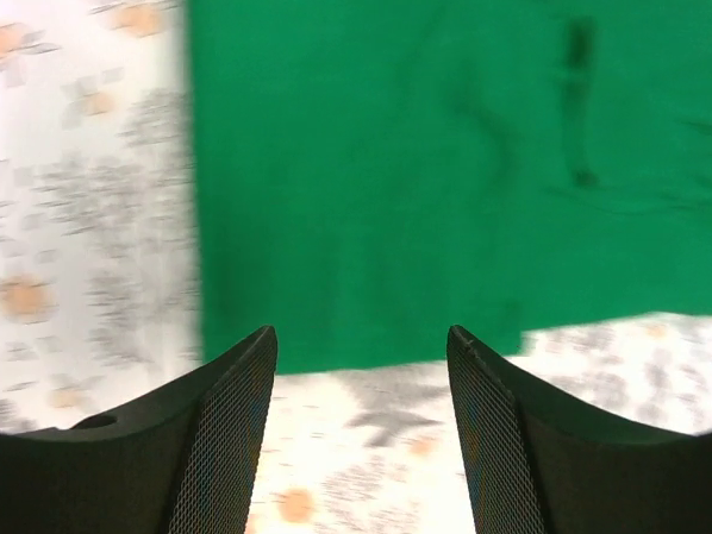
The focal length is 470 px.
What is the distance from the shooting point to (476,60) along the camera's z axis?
0.26 m

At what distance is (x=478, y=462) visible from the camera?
0.344 ft

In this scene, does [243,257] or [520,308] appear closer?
[243,257]

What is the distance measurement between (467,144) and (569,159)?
0.242 feet

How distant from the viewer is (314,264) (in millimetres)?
241

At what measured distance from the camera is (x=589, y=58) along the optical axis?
288 millimetres

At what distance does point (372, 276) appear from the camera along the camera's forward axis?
253 mm

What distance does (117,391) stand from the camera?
22.1cm

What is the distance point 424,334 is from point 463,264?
4.7 cm

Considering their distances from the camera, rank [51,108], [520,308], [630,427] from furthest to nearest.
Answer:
[520,308], [51,108], [630,427]

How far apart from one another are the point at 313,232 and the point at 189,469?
17.1cm

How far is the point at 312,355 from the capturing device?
247 mm

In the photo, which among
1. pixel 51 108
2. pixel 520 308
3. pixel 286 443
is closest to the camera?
pixel 51 108

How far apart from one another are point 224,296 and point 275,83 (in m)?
0.11

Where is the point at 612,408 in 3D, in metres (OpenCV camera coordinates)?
(0.193, 0.106, 0.343)

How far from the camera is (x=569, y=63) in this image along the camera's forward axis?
283 mm

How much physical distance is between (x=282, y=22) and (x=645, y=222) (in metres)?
0.27

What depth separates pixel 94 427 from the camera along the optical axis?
71mm

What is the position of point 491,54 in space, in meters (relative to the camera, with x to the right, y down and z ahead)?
(0.077, -0.122, 0.267)

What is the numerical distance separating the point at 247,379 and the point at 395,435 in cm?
19.1

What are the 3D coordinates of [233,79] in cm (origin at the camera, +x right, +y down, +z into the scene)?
(-5.7, -8.8, 22.1)

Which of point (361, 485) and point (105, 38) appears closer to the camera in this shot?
point (105, 38)

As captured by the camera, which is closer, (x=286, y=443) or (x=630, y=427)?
(x=630, y=427)
